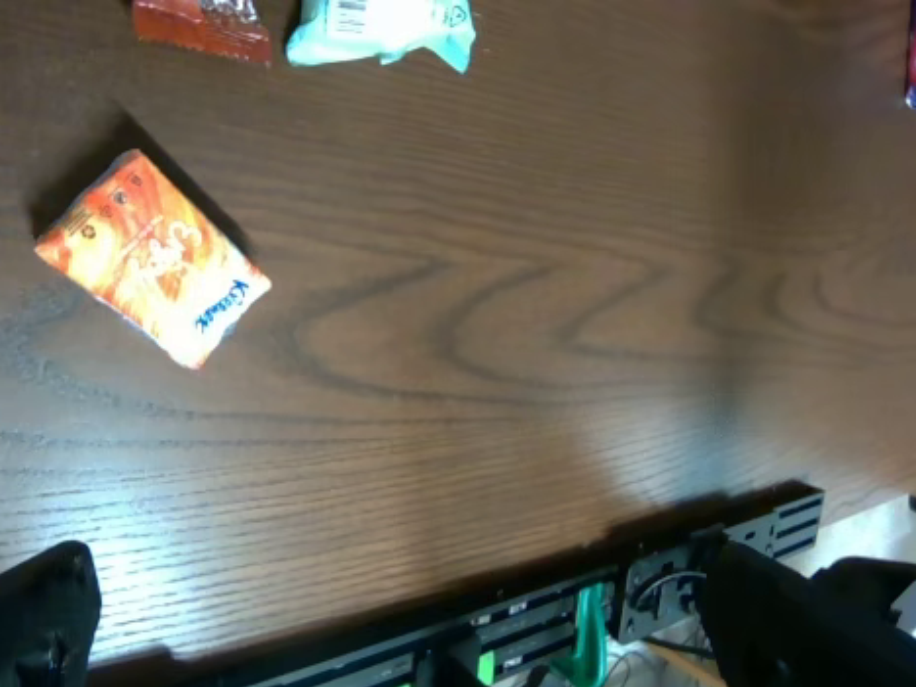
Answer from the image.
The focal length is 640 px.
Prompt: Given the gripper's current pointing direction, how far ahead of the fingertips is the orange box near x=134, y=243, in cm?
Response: ~15.6 cm

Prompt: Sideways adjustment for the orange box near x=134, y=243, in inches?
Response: Left by 3.8 in

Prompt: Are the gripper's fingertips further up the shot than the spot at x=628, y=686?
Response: Yes

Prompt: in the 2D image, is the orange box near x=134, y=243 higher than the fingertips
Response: Yes

